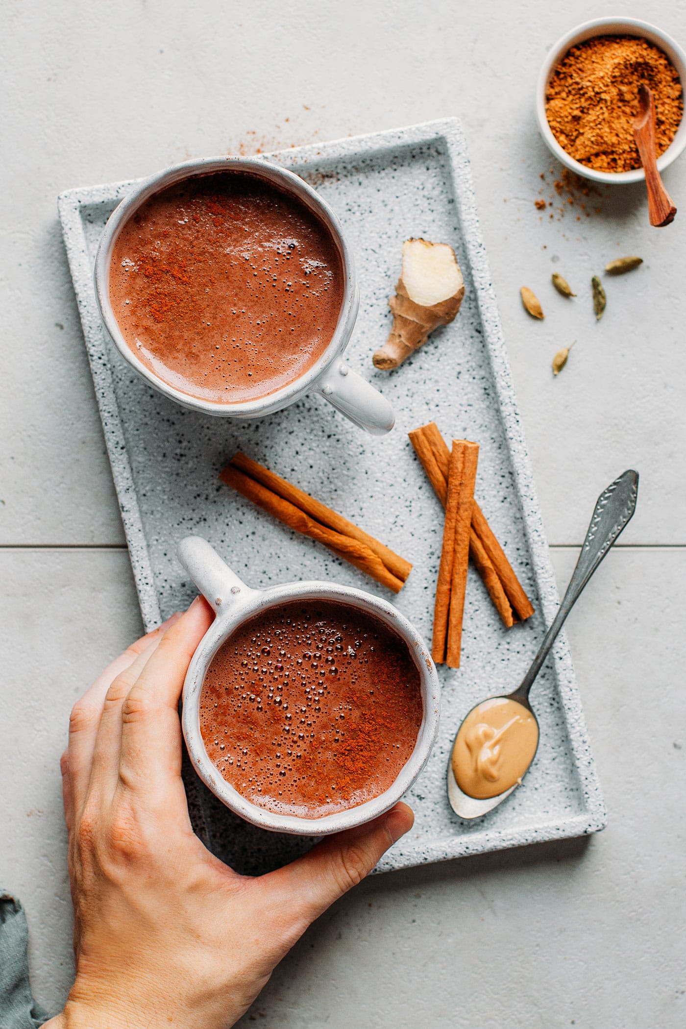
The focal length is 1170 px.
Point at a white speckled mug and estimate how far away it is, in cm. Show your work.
Pixel: (315, 376)
Opposite edges: (134, 188), (389, 431)
Span in pixels = √((389 − 134)² + (431 − 188)²) = 352 px
Physical span ≈ 11.9 cm
Distance from the camera = focal length × physical span / span in pixels = 1170 × 11.9 / 352 = 39.6 cm
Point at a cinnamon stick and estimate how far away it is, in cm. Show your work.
Pixel: (453, 554)
Opposite edges: (441, 664), (464, 439)
Span in pixels = √((464 − 441)² + (664 − 439)²) = 226 px
Physical span ≈ 8.4 cm
Distance from the camera = focal length × physical span / span in pixels = 1170 × 8.4 / 226 = 43.5 cm
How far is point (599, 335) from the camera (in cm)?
46.3
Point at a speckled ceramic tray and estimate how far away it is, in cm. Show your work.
Pixel: (363, 485)
Opposite edges: (271, 156), (471, 850)
Span in pixels = √((471 − 271)² + (850 − 156)²) = 722 px
Physical span ≈ 27.4 cm
Distance from the camera = focal length × physical span / span in pixels = 1170 × 27.4 / 722 = 44.4 cm
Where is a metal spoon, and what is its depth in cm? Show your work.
Pixel: (586, 566)
Opposite edges: (460, 816), (632, 474)
Span in pixels = √((632 − 460)² + (816 − 474)²) = 383 px
Physical span ≈ 14.6 cm
Distance from the camera = focal length × physical span / span in pixels = 1170 × 14.6 / 383 = 44.6 cm
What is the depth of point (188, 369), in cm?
40.2
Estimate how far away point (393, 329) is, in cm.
43.8
